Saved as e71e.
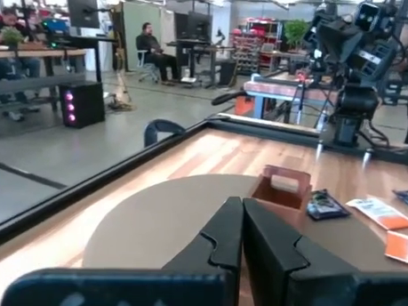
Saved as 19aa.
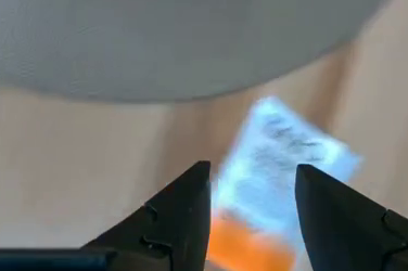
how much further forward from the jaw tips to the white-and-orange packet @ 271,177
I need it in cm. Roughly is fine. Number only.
5

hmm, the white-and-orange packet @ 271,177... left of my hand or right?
right

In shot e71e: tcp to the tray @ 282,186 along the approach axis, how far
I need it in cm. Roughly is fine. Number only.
32

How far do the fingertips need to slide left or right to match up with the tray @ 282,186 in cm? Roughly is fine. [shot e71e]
right by 9

